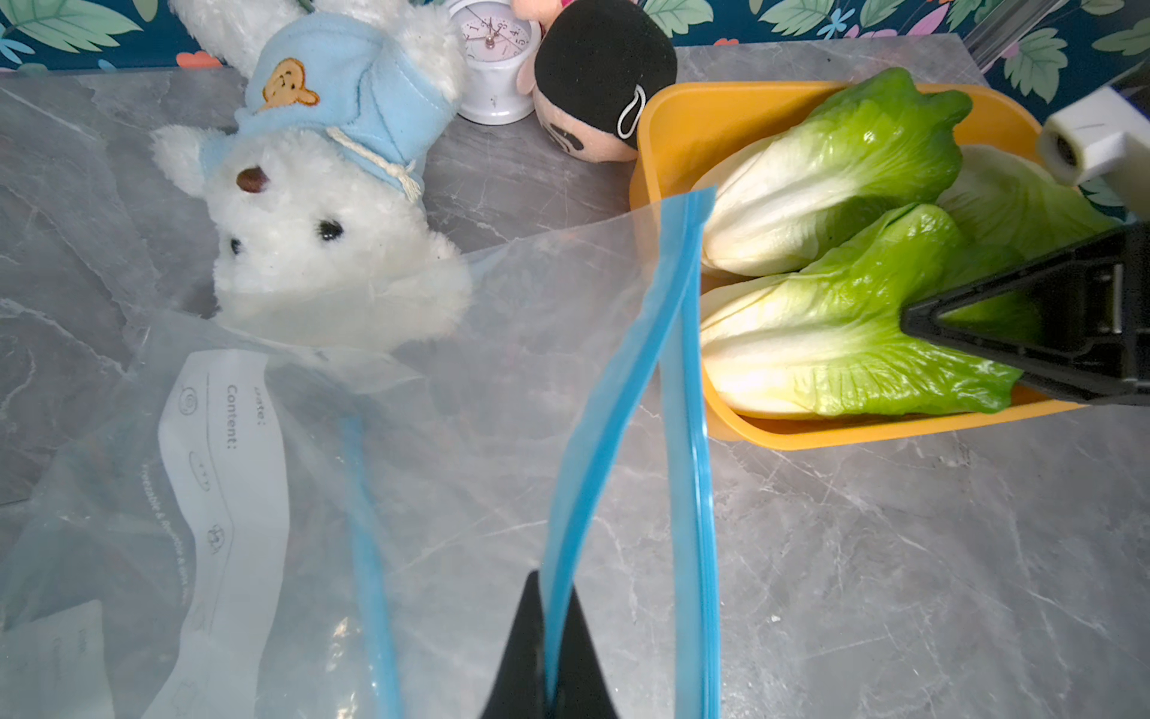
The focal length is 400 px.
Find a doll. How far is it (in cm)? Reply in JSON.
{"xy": [605, 68], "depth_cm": 27.3}
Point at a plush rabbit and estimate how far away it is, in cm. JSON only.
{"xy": [323, 236], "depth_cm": 20.4}
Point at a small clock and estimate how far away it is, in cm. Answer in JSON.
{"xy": [493, 55], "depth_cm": 30.2}
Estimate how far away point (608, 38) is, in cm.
27.0
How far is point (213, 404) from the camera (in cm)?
24.7
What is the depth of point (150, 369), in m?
0.25
